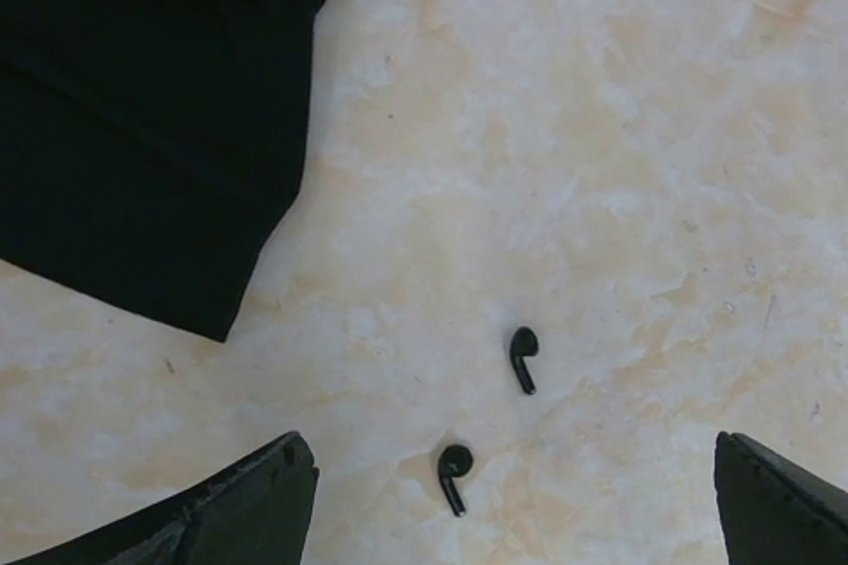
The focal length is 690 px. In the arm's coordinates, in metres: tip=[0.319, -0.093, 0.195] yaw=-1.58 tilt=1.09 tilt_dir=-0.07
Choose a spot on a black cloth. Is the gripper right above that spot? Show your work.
Black cloth: pixel (125, 81)
Spot straight below the gripper: (480, 485)
Error right in the image ≈ -0.166 m
Error up in the image ≈ 0.180 m
Image right, in the arm's axes = (cos(yaw), sin(yaw)) = (cos(-1.58), sin(-1.58)) = (-0.009, -1.000)
Image up, in the arm's axes = (-sin(yaw), cos(yaw)) = (1.000, -0.009)
Move = error right · image right + error up · image up = -0.166 · (-0.009, -1.000) + 0.180 · (1.000, -0.009) = (0.181, 0.164) m
Target = tip + move = (0.319, -0.093) + (0.181, 0.164) = (0.500, 0.071) m
Length of the move = √(0.181² + 0.164²) = 0.244 m
Lined up (within 0.02 m)? 0.244 ≥ 0.02, so no
